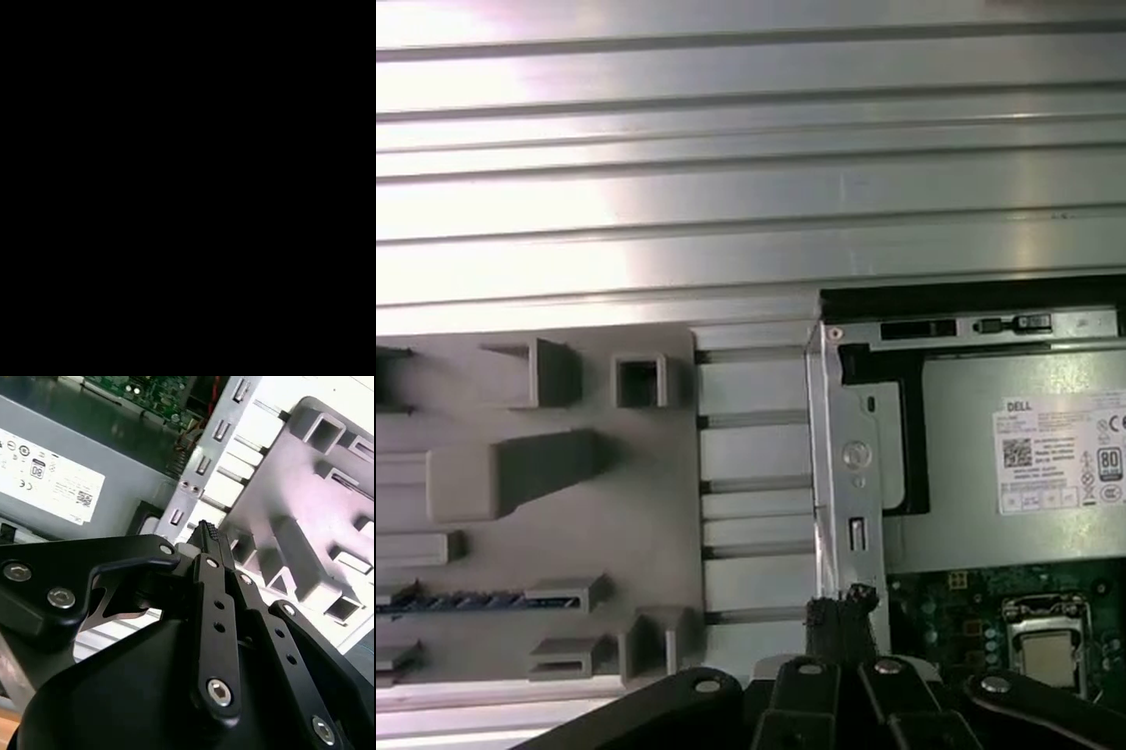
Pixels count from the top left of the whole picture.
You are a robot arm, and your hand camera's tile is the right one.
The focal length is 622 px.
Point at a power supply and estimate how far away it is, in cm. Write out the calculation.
Pixel: (944, 510)
Endpoints: (1054, 353), (1069, 561)
Apparent size = √((1069 − 1054)² + (561 − 353)²) = 209 px
Real size ≈ 7.6 cm
Depth = focal length × real size ÷ apparent size = 622 × 7.6 ÷ 209 = 22.6 cm
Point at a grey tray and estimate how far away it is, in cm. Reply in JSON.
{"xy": [654, 516], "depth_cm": 37.0}
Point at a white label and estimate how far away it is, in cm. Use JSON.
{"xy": [1103, 449], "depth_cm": 22.5}
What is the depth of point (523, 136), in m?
0.381
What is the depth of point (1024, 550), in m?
0.223
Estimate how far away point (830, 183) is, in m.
0.384
